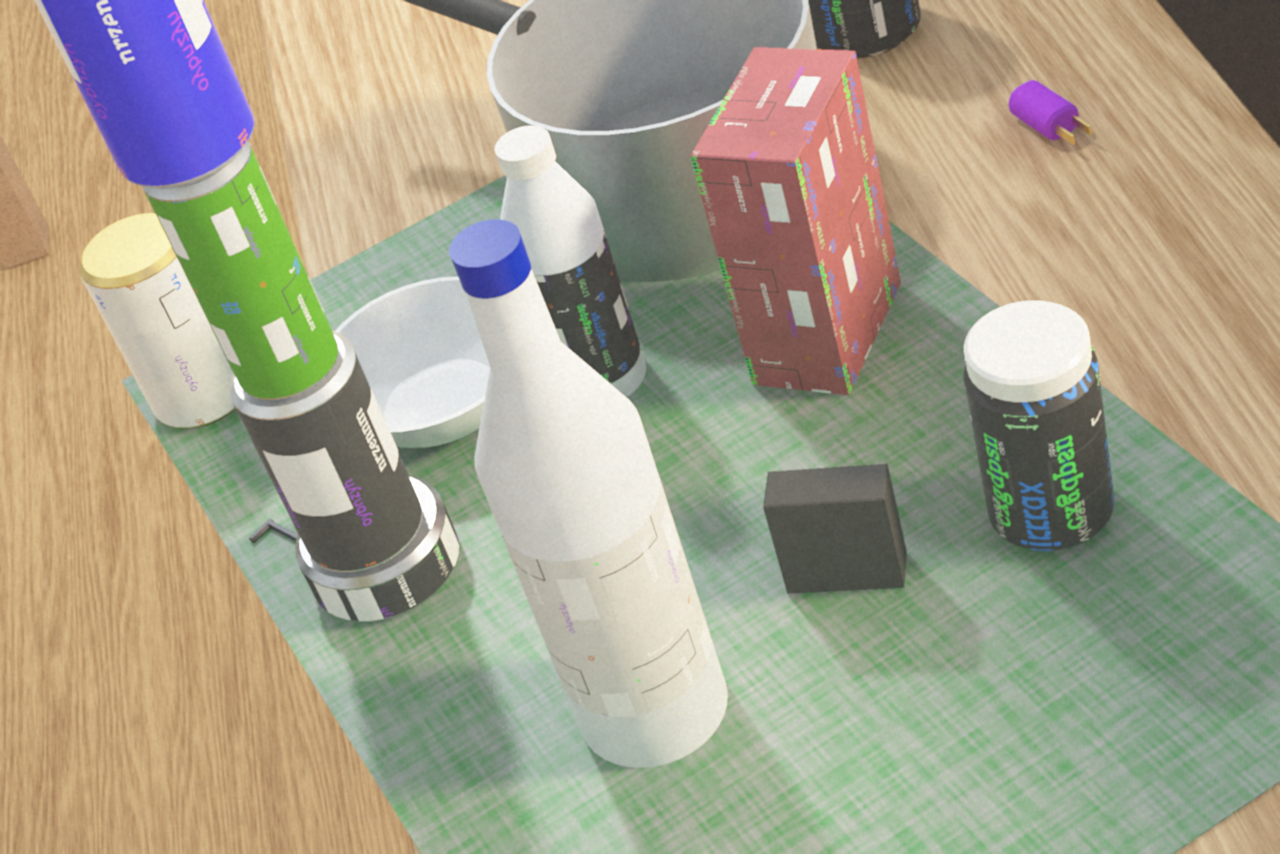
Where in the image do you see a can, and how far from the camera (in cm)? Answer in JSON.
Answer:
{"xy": [335, 467], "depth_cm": 108.5}

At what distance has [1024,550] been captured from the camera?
1.088 m

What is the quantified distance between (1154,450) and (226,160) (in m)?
0.495

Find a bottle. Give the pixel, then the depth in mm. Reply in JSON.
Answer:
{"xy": [570, 258], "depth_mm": 1170}

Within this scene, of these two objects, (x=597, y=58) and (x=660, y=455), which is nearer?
(x=660, y=455)

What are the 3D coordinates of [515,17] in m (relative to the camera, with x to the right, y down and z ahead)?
(-0.078, -0.258, 1.351)

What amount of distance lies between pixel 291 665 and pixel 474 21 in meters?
1.026

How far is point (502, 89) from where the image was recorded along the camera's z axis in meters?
1.334

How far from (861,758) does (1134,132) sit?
488 mm

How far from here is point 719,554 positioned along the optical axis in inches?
44.71

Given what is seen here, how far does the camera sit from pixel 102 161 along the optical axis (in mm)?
3025

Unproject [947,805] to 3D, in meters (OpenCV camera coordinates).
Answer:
(0.141, 0.174, 0.988)

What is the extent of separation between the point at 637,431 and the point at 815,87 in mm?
281

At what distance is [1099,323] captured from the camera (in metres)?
1.197

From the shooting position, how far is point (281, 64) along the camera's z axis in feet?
5.270

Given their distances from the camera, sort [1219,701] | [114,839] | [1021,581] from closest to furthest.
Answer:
1. [1219,701]
2. [1021,581]
3. [114,839]

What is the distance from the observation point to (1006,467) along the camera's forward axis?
1.045 metres

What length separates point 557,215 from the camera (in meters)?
1.158

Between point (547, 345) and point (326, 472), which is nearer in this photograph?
point (547, 345)
